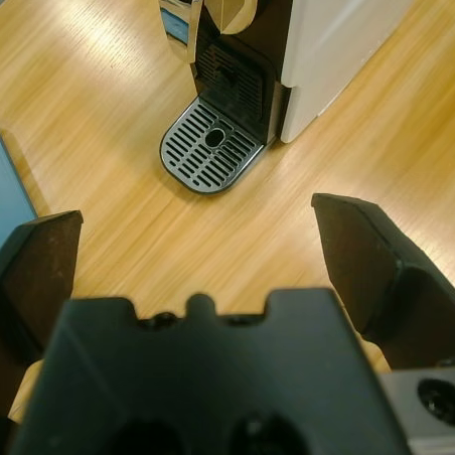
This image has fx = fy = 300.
the drip tray measured width: 82 mm
the drip tray range from camera: 279 mm
the white coffee machine depth: 161 mm
